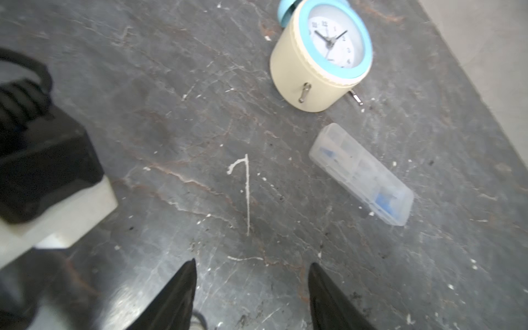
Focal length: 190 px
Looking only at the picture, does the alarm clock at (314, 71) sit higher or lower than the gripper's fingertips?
The alarm clock at (314, 71) is higher in the picture.
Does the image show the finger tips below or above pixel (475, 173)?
The finger tips appear below pixel (475, 173) in the image.
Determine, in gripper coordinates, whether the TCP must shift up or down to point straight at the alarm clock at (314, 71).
It's up.
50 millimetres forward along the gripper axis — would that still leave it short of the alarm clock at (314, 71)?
yes
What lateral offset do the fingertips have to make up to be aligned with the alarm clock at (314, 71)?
From here, 0.05 metres right.
